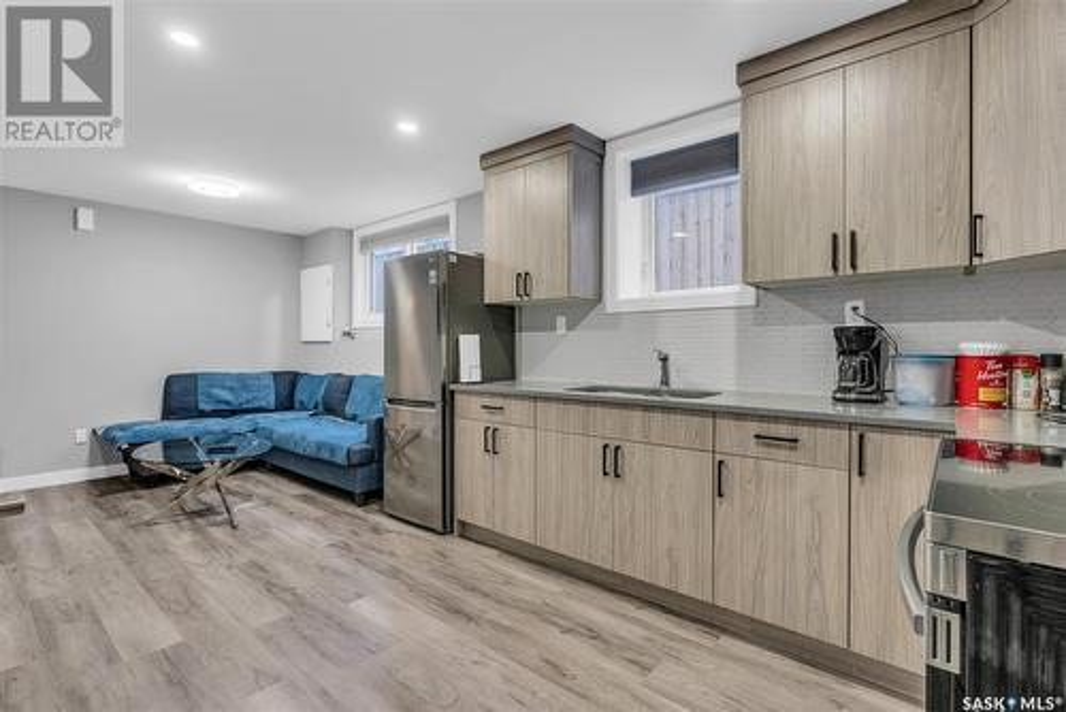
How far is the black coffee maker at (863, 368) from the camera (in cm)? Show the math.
Edges: (859, 325), (859, 402)
True size ≈ 31.6 cm
Apparent size = 402 − 325 = 77 px
Focal length ≈ 530 px
Distance from the camera = focal length × true size ÷ apparent size = 530 × 31.6 ÷ 77 = 217.5 cm
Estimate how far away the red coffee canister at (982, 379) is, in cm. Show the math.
Edges: (982, 342), (982, 408)
True size ≈ 24.5 cm
Apparent size = 408 − 342 = 66 px
Distance from the camera = focal length × true size ÷ apparent size = 530 × 24.5 ÷ 66 = 196.7 cm
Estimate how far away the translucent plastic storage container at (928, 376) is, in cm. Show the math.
Edges: (893, 379), (954, 379)
True size ≈ 23.6 cm
Apparent size = 954 − 893 = 61 px
Distance from the camera = focal length × true size ÷ apparent size = 530 × 23.6 ÷ 61 = 205.0 cm
